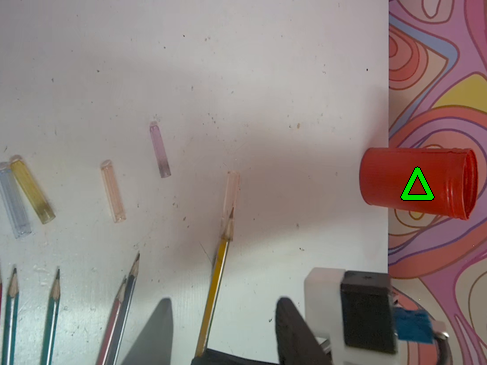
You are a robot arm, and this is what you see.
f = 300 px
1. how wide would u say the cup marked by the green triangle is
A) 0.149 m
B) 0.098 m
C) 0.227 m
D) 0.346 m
B
